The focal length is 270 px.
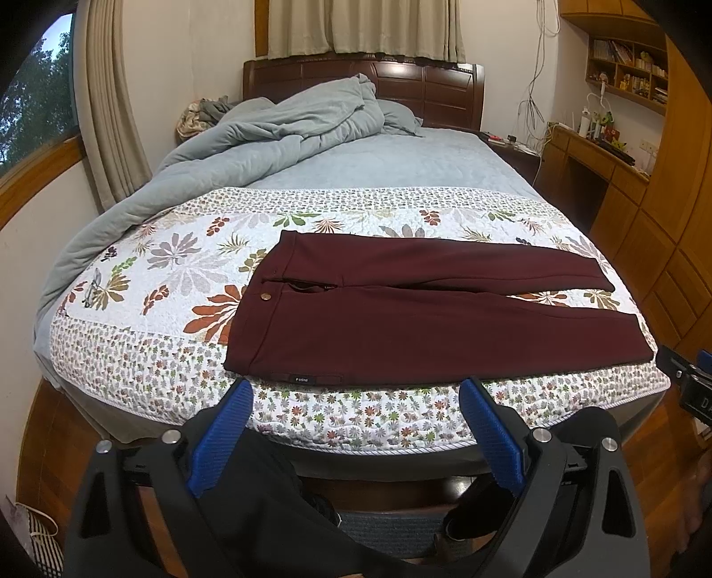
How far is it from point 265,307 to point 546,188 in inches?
97.08

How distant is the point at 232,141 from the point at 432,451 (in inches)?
51.82

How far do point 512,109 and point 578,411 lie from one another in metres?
2.334

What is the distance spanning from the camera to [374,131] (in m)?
1.279

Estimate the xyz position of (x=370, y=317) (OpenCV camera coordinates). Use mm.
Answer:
(23, 24, 434)

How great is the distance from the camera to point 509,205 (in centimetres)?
75.1

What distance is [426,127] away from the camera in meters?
1.614

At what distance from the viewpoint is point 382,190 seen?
0.837 meters

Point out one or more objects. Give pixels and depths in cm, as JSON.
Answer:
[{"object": "floral quilt", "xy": [156, 356], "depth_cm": 37.1}, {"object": "dark wood headboard", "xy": [401, 85], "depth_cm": 145.4}, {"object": "rumpled grey-blue duvet", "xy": [267, 138], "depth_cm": 101.1}]

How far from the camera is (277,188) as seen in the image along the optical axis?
0.875 metres

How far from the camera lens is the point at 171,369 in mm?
364

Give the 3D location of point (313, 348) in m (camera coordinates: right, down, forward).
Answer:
(-0.061, 0.067, 0.391)

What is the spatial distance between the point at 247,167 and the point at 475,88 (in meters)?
1.752

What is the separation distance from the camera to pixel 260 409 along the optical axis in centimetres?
34.3

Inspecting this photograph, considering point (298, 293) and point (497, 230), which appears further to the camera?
point (497, 230)

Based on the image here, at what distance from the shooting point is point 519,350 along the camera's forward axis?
382 mm

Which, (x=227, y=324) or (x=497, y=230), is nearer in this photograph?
(x=227, y=324)

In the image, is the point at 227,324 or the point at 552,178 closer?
the point at 227,324
